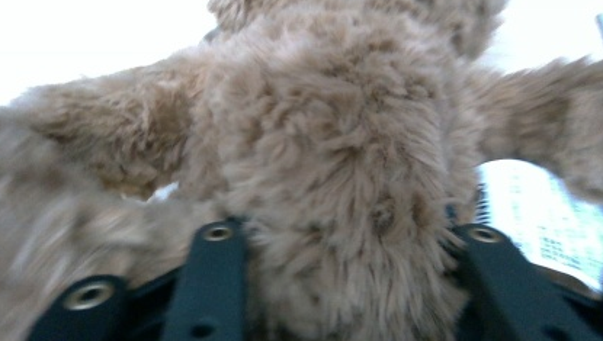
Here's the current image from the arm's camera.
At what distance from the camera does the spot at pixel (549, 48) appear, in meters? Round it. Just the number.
0.20
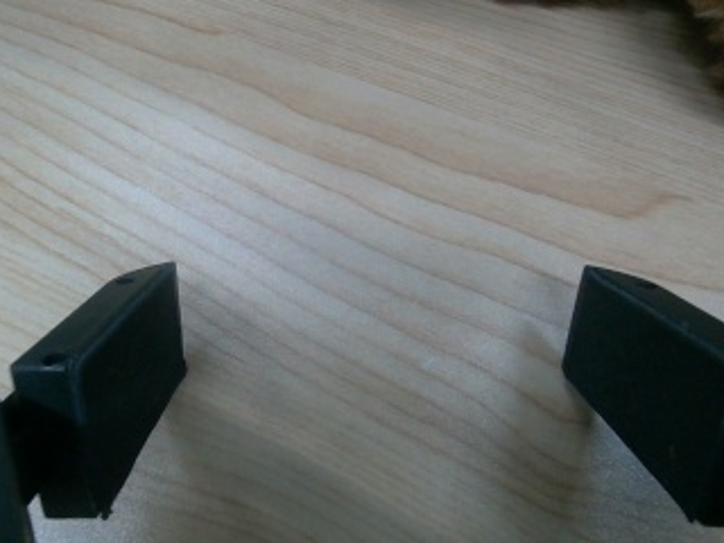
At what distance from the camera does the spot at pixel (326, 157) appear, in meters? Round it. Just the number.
0.13
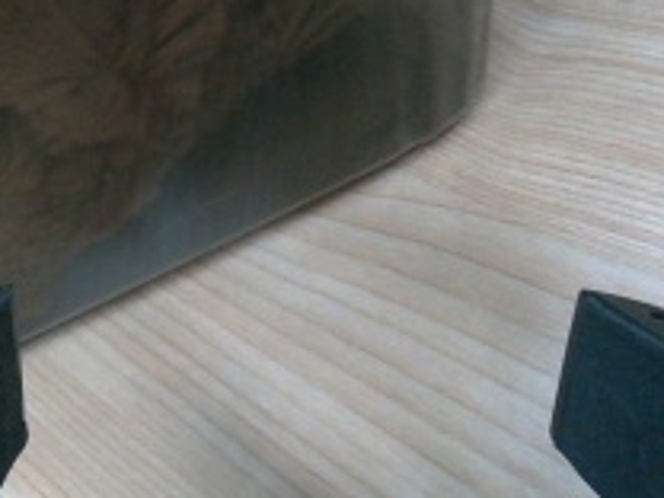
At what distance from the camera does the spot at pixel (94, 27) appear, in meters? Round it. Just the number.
0.11
